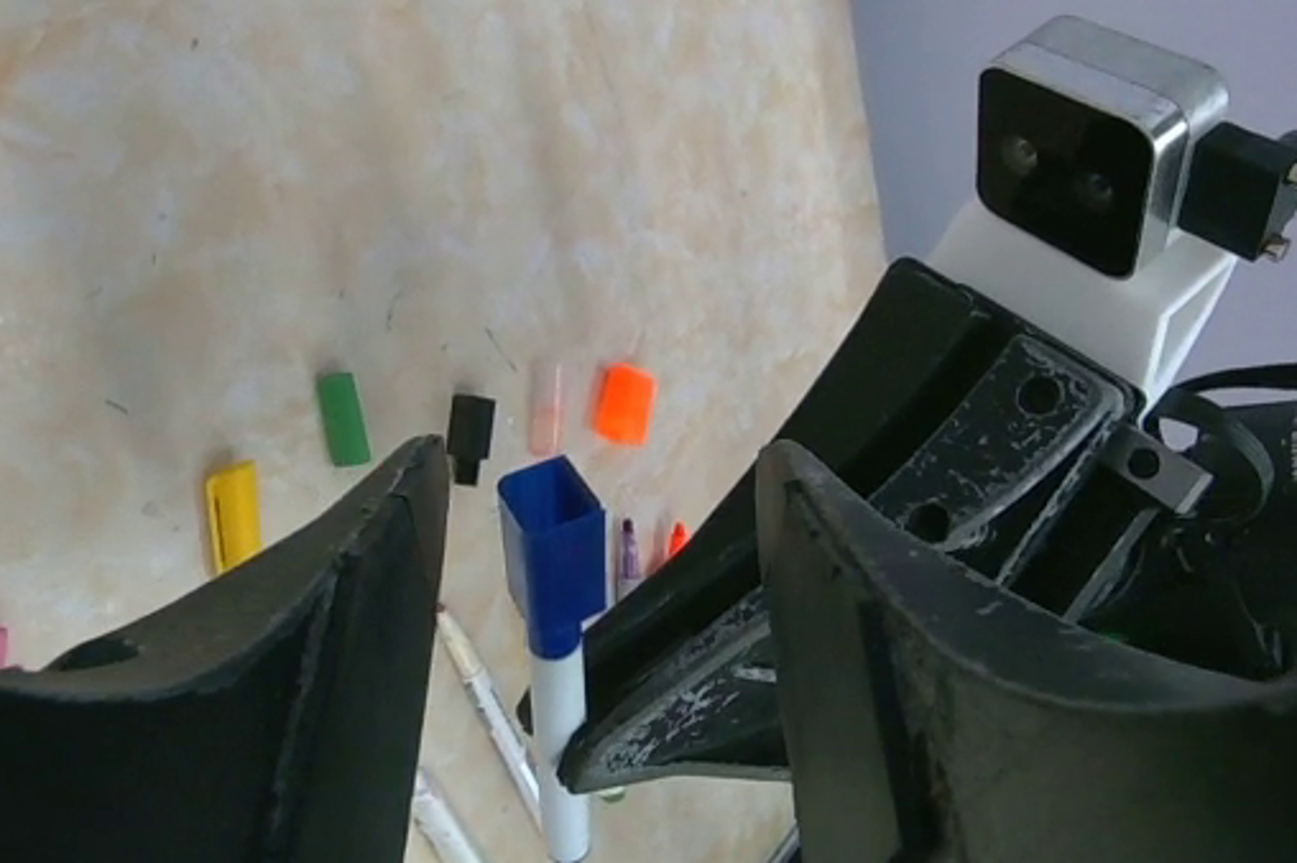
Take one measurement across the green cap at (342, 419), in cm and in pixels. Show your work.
Actual size ~ 3.2 cm
Endpoints: (332, 374), (353, 466)
Size in pixels = sqrt((353 - 332)**2 + (466 - 374)**2) = 94 px
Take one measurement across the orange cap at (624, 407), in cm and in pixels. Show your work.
Actual size ~ 3.5 cm
Endpoints: (617, 443), (634, 365)
Size in pixels = sqrt((634 - 617)**2 + (443 - 365)**2) = 80 px
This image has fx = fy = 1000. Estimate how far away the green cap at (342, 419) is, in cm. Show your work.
Depth = focal length * actual size / size in pixels = 1000 * 3.2 / 94 = 34.0 cm
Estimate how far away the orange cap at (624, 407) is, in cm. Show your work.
Depth = focal length * actual size / size in pixels = 1000 * 3.5 / 80 = 43.8 cm
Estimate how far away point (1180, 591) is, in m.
0.25
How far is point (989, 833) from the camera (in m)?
0.06
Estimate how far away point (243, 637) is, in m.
0.08
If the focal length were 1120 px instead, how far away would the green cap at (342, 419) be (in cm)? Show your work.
Depth = focal length * actual size / size in pixels = 1120 * 3.2 / 94 = 38.1 cm
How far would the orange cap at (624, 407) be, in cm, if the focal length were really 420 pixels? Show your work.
Depth = focal length * actual size / size in pixels = 420 * 3.5 / 80 = 18.4 cm
